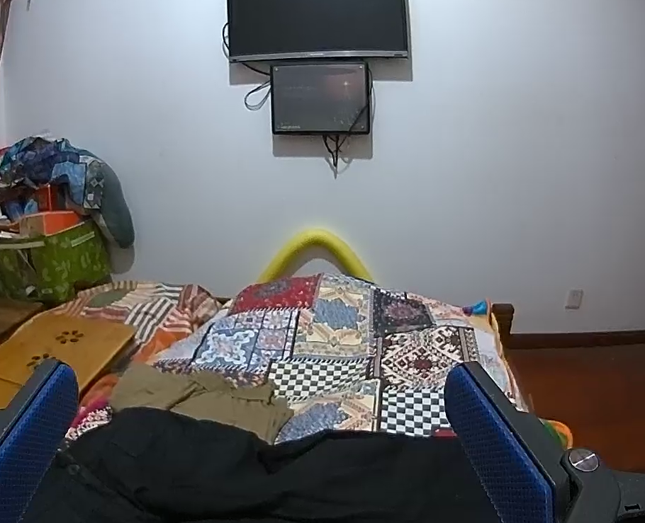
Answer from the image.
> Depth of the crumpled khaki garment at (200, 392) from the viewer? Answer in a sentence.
I'd say 2.4 ft.
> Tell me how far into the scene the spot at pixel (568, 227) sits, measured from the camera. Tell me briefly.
Maybe 5.8 ft.
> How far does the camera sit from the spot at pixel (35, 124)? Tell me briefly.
6.1 ft.
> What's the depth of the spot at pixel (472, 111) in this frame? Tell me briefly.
Somewhere near 5.5 ft.
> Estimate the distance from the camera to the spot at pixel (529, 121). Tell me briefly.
Looks like 5.4 ft.
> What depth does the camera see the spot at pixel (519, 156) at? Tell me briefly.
Estimated at 5.6 ft.
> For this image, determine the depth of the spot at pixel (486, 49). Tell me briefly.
Around 5.2 ft.
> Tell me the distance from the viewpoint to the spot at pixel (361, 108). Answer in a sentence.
I'd estimate 5.4 ft.
